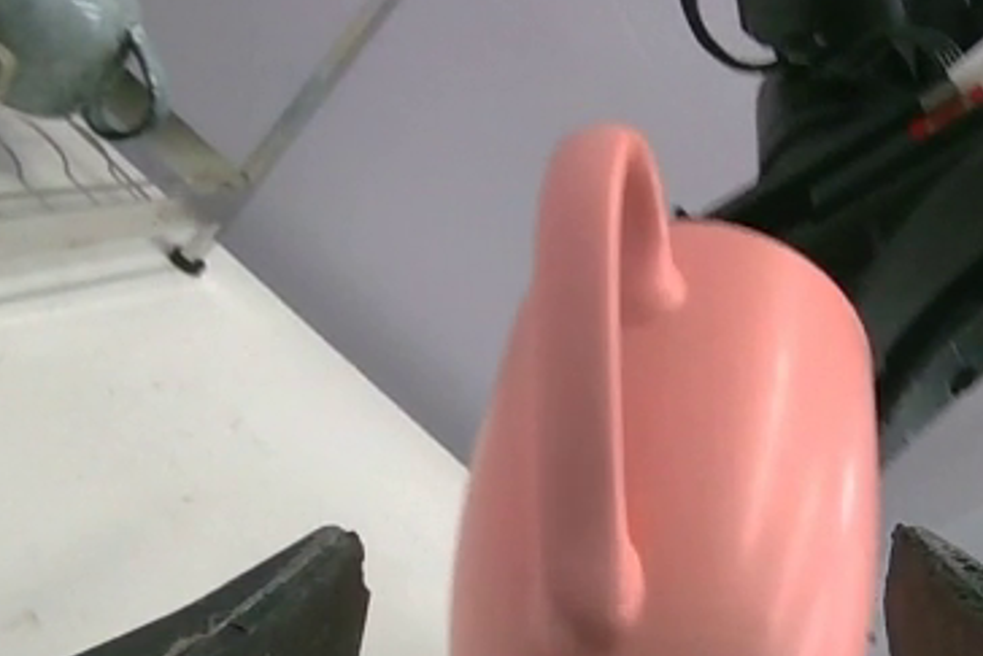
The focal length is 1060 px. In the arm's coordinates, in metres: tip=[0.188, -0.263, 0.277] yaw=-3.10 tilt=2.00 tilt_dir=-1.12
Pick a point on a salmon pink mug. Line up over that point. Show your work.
Salmon pink mug: at (665, 579)
Where the gripper would land: (594, 584)
Error right in the image ≈ 0.008 m
Error up in the image ≈ 0.005 m
Image right, in the arm's axes = (cos(yaw), sin(yaw)) = (cos(-3.10), sin(-3.10)) = (-0.999, -0.042)
Image up, in the arm's axes = (-sin(yaw), cos(yaw)) = (0.042, -0.999)
Move = error right * image right + error up * image up = 0.008 * (-0.999, -0.042) + 0.005 * (0.042, -0.999) = (-0.008, -0.005) m
New position = tip + move = (0.188, -0.263) + (-0.008, -0.005) = (0.180, -0.268) m
Distance to move = sqrt((-0.008)^2 + (-0.005)^2) = 0.009 m
Lined up before the move (within 0.02 m)? 0.009 < 0.02, so yes
